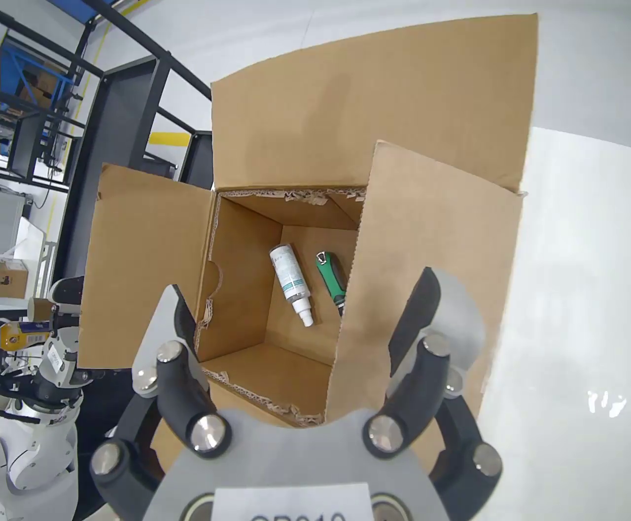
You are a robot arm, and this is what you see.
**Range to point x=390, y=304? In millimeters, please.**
It's 150 millimeters away.

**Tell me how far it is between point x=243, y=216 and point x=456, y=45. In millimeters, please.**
Somewhere around 290 millimeters.

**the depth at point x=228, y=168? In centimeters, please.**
Roughly 28.3 centimeters.

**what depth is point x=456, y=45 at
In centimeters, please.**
Its depth is about 15.8 centimeters.

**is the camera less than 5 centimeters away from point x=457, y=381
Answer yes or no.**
no

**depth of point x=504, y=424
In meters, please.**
It's 0.277 meters away.

